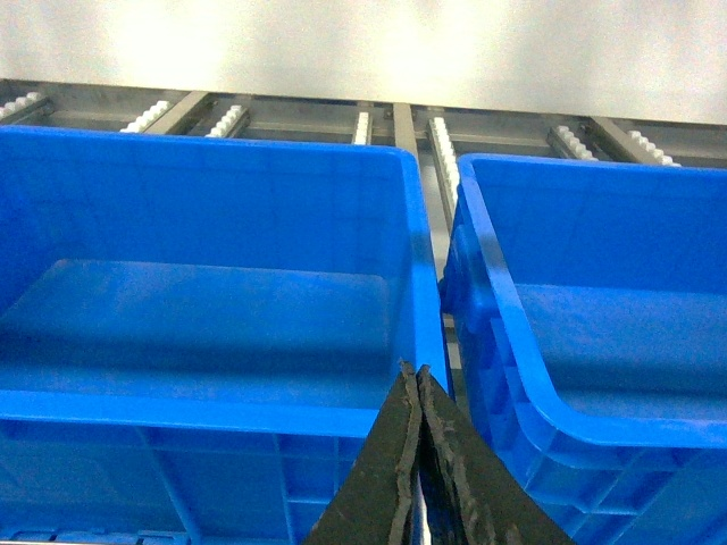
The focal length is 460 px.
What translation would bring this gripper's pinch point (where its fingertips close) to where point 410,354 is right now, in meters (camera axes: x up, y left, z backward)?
(-0.018, -0.015, -0.173)

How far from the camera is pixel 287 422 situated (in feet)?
0.673

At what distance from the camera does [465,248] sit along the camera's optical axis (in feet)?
1.201

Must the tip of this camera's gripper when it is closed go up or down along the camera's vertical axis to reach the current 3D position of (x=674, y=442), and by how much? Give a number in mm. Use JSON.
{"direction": "down", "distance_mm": 48}

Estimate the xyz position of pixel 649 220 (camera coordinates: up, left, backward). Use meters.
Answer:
(0.071, -0.297, -0.488)

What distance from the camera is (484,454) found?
74 millimetres

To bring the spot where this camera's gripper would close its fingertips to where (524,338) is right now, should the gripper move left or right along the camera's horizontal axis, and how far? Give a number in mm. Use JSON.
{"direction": "right", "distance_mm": 77}

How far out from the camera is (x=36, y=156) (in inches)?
17.90

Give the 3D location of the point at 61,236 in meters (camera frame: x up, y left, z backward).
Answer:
(0.057, 0.350, -0.518)

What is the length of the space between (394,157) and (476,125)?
635mm

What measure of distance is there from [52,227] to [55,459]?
370 millimetres

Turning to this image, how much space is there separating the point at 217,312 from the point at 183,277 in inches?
2.83

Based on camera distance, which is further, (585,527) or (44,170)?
(44,170)

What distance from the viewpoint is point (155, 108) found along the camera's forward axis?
95.5 cm

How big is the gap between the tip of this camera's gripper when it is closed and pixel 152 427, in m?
0.159

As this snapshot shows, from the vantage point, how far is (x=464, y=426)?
0.081 m

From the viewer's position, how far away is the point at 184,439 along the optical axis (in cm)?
21.7

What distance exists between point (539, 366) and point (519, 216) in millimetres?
278

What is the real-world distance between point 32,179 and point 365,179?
34.3 cm

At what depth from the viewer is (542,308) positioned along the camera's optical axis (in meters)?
0.516

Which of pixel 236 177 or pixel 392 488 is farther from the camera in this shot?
pixel 236 177

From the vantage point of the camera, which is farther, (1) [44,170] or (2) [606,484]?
(1) [44,170]

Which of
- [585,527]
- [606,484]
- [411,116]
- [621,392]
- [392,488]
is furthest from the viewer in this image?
[411,116]

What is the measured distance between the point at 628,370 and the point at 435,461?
1.506ft

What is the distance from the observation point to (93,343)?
1.484ft

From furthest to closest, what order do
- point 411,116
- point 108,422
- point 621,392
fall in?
point 411,116 > point 621,392 > point 108,422

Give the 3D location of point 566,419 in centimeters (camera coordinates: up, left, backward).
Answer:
(-6.3, -9.2, -21.7)
